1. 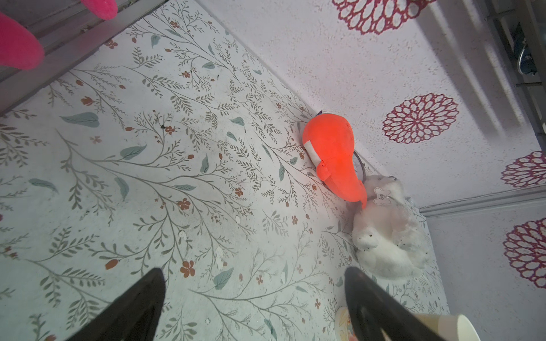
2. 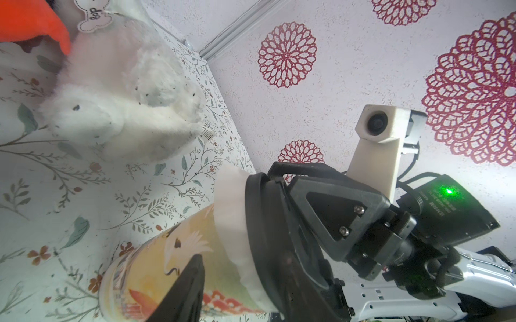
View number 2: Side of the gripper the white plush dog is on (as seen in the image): left
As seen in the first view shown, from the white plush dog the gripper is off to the left.
